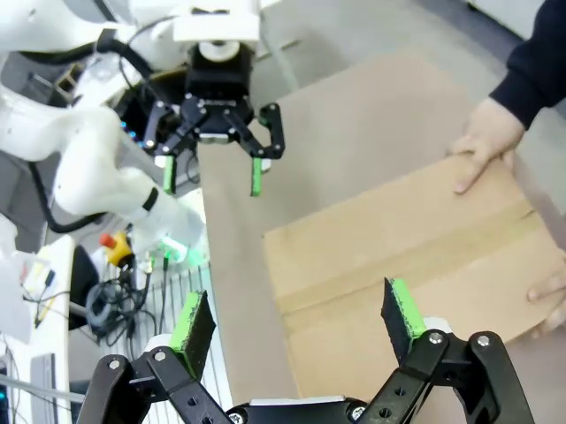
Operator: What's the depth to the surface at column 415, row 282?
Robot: 34.8 cm
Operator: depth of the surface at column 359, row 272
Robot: 38.0 cm
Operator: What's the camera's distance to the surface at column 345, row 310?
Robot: 36.7 cm
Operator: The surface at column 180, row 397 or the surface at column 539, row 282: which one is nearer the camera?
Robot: The surface at column 180, row 397
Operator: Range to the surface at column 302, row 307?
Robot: 38.9 cm
